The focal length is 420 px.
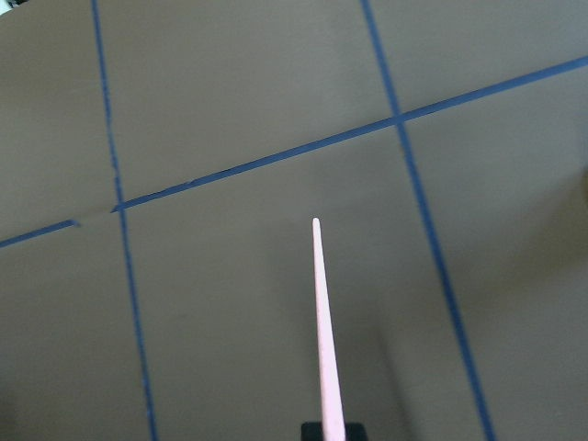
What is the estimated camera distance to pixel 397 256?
48.7 cm

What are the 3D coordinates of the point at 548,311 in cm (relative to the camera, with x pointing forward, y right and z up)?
(43.6, 26.0, -9.5)

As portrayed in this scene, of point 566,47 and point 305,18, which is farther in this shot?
point 305,18

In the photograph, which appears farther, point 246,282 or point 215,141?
point 215,141

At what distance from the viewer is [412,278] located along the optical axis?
0.48 metres

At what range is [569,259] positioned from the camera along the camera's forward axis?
0.44m

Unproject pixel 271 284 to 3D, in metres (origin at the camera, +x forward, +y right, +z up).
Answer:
(0.528, -0.029, -0.081)

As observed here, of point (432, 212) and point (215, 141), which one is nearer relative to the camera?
point (432, 212)

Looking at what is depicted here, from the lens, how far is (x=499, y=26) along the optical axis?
0.49m

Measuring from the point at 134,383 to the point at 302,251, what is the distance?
291 millimetres

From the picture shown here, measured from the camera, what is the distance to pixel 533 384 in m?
0.43

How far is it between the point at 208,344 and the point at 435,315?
281 mm

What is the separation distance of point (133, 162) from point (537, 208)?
1.709 ft

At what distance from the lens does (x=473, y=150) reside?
47.7cm

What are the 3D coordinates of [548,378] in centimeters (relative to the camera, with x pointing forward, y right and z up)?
(42.7, 25.6, -16.1)

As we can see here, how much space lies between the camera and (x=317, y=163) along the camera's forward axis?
1.738ft

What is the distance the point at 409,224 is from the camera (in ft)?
1.60

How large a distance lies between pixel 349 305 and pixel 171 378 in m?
0.26

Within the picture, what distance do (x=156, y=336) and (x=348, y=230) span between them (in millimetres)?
293

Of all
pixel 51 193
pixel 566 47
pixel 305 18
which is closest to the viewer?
pixel 566 47

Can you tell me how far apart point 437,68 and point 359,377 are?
37.0 cm

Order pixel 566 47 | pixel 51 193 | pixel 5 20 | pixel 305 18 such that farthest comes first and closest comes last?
pixel 5 20 > pixel 51 193 > pixel 305 18 > pixel 566 47

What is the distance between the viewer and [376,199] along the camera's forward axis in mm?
503
